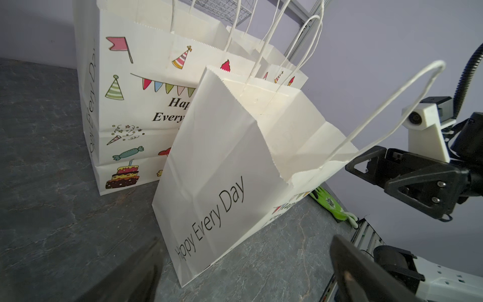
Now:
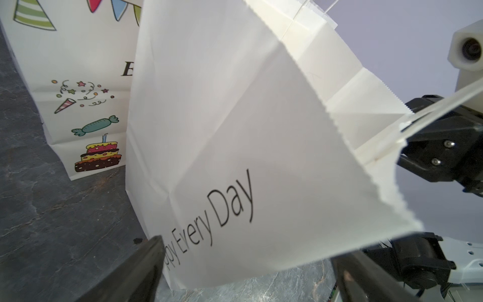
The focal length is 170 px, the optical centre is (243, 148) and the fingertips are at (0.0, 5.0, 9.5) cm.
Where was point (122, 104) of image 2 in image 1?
[149, 139]
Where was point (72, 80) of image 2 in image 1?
[123, 124]
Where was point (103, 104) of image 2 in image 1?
[136, 139]
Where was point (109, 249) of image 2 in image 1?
[125, 250]
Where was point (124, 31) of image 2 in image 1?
[158, 97]
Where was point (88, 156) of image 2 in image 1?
[117, 176]
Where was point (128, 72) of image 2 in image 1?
[156, 119]
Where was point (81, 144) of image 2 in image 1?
[115, 166]
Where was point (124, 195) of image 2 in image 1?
[139, 208]
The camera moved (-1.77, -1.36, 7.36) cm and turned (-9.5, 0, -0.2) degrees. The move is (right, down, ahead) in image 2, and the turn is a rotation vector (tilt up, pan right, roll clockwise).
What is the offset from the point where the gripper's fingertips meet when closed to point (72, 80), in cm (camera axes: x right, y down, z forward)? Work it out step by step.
In image 1: (123, 124)
Lens distortion: small
With the camera's turn undone = (123, 124) rotated by (9.5, 0, 0.2) degrees = (118, 94)
Disparity in x = 118 − 72 = 46 px
Pixels from centre = 118 − 243 = -125 px
Depth = (focal length × move right − pixels from centre × move ahead) ÷ disparity = (170 × (-1.77) − (-125) × 7.36) ÷ 46 = (-300.9 − (-920)) ÷ 46 = 619.1 ÷ 46 = 13.5 cm
Right of the camera ≈ -13.7 cm
Down from the camera ≈ -5.1 cm
From the fingertips = (right, down, depth) − fingertips = (-13.7, -5.1, 13.5) − (0.0, 5.0, 9.5) = (-13.7, -10.1, 4.0) cm
Would closing now pinch that exact spot? no
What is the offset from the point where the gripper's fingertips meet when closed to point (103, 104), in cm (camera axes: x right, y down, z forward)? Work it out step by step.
In image 1: (136, 139)
Lens distortion: small
With the camera's turn undone = (136, 139) rotated by (9.5, 0, 0.2) degrees = (134, 110)
Disparity in x = 134 − 103 = 31 px
Pixels from centre = 134 − 243 = -109 px
Depth = (focal length × move right − pixels from centre × move ahead) ÷ disparity = (170 × (-1.77) − (-109) × 7.36) ÷ 31 = (-300.9 − (-802.24)) ÷ 31 = 501.34 ÷ 31 = 16.2 cm
Right of the camera ≈ -13.5 cm
Down from the camera ≈ -4.0 cm
From the fingertips = (right, down, depth) − fingertips = (-13.5, -4.0, 16.2) − (0.0, 5.0, 9.5) = (-13.5, -9.0, 6.7) cm
Would closing now pinch that exact spot? no
